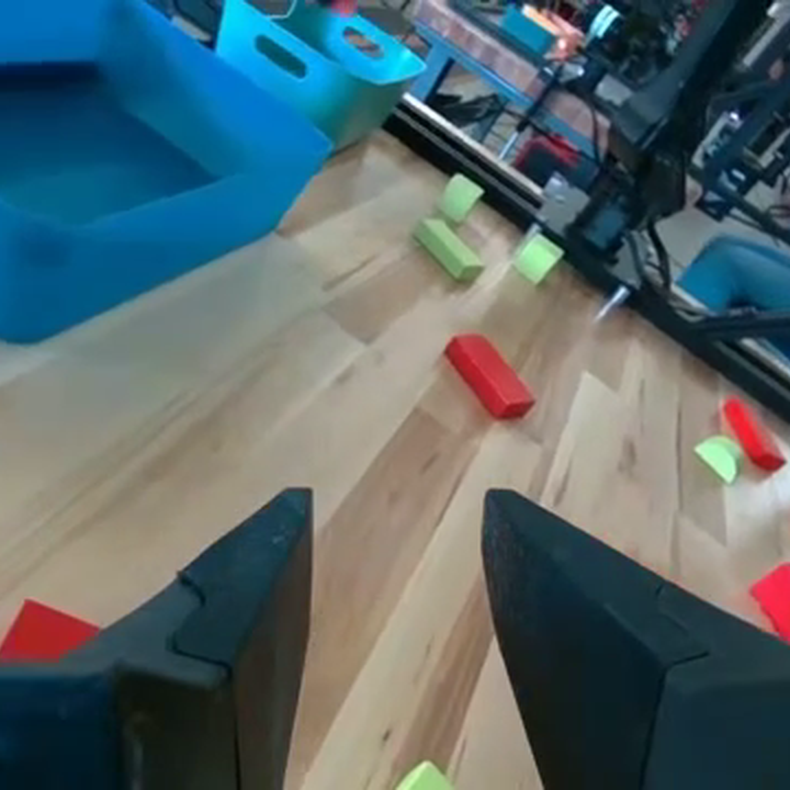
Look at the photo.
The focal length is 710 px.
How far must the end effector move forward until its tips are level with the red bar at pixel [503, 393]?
12.6 inches in the pointing direction.
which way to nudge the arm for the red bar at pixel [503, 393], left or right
Hmm, right.
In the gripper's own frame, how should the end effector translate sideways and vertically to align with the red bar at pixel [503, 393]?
To line the gripper up with the red bar at pixel [503, 393] in its own frame, it should move 3.4 inches to the right and 3.6 inches down.
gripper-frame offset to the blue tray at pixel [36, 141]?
The gripper should go 7.5 inches to the left, 2.3 inches up and 13.4 inches forward.
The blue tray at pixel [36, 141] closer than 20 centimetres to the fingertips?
no
